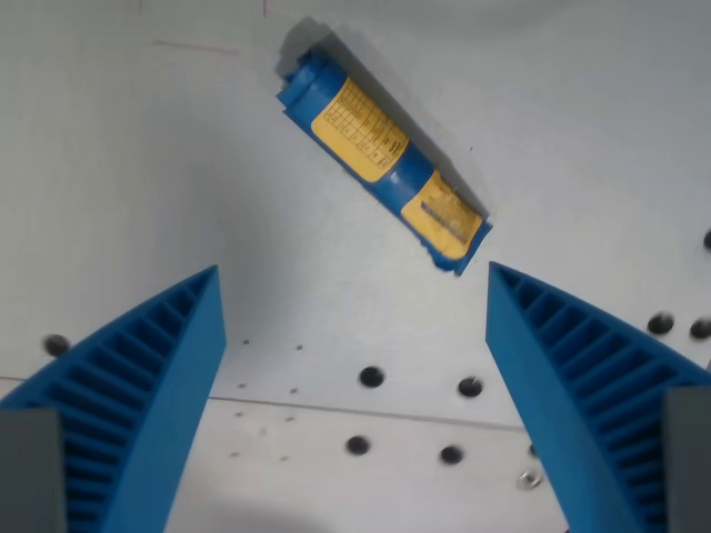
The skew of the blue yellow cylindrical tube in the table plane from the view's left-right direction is 46 deg.
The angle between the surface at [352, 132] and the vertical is 84 deg.
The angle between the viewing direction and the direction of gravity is 25 deg.
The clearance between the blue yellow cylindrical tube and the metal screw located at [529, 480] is 18.7 centimetres.
